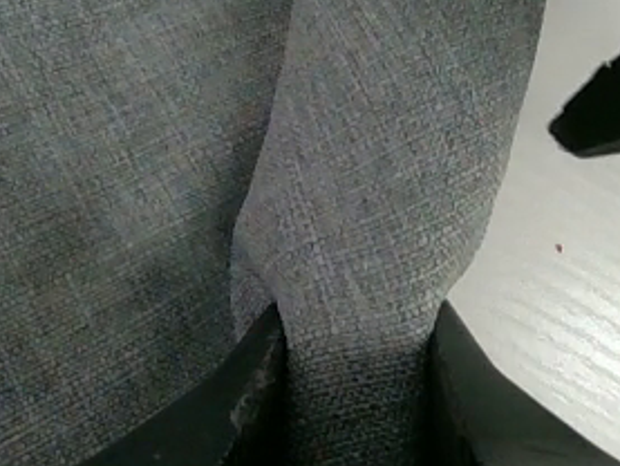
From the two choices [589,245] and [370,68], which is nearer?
[370,68]

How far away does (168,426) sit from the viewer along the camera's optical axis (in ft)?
0.314

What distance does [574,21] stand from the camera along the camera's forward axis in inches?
8.91

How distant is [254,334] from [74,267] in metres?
0.035

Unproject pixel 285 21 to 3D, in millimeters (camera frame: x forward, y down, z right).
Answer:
(179, -43, -5)

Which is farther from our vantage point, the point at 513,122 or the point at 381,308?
the point at 513,122

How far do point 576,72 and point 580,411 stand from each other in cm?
8.6

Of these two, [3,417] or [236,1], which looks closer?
[3,417]

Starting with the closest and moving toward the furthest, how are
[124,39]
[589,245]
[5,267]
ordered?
[5,267], [124,39], [589,245]

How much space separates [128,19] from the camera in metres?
0.161

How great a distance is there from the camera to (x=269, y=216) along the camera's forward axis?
5.37 inches

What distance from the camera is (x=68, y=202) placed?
147 mm

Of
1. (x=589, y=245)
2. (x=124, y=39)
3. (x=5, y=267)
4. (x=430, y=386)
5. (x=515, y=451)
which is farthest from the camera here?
(x=589, y=245)

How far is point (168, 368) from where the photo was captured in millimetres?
148

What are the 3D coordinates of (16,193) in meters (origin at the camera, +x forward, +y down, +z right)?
(0.143, -0.006, -0.047)

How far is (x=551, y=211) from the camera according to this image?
204 mm

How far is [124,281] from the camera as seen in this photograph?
0.487 feet

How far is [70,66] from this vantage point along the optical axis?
0.503 ft

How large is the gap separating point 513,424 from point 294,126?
2.53 inches

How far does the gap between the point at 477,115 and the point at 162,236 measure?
0.058 meters

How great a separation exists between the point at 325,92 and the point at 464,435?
0.214 feet

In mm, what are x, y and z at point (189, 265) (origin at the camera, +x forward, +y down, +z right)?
(155, 6, -21)
